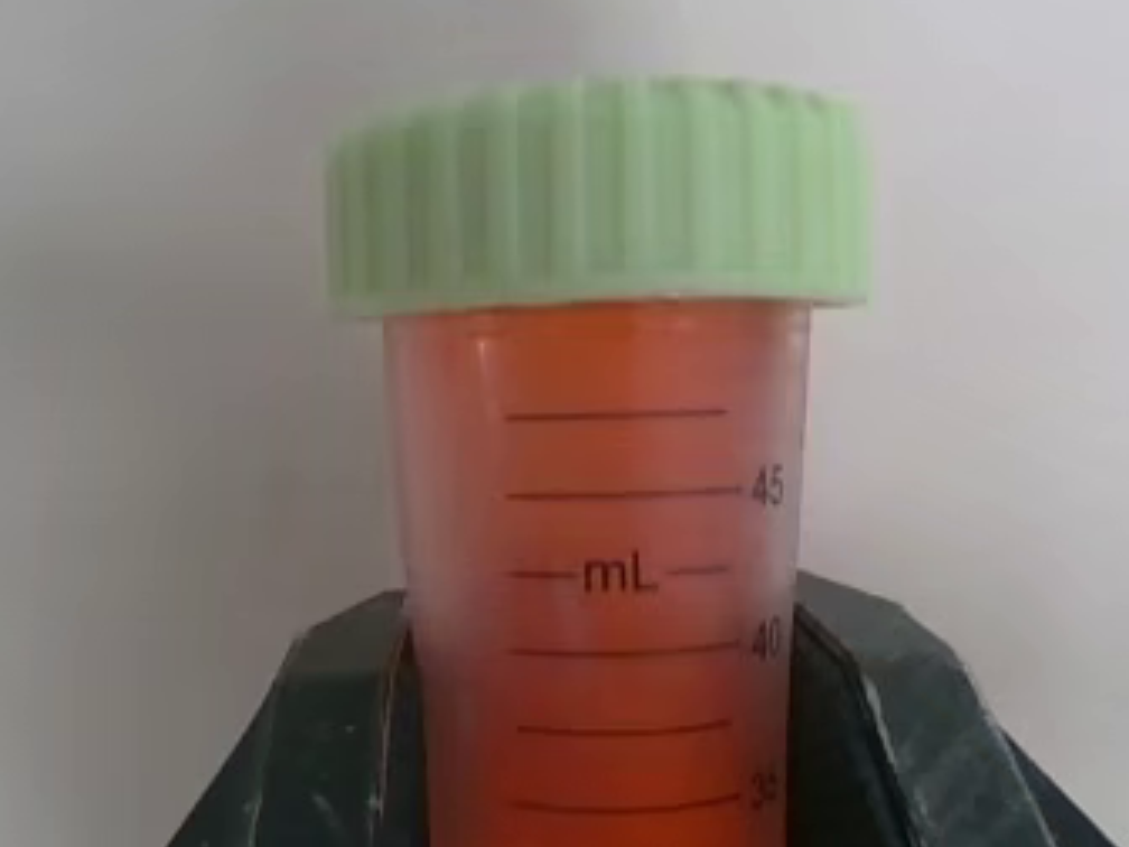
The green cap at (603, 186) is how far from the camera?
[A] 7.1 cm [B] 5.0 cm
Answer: [A] 7.1 cm
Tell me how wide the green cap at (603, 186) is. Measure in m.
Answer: 0.011 m
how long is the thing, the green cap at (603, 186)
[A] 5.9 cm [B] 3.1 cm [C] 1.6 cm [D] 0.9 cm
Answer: [B] 3.1 cm
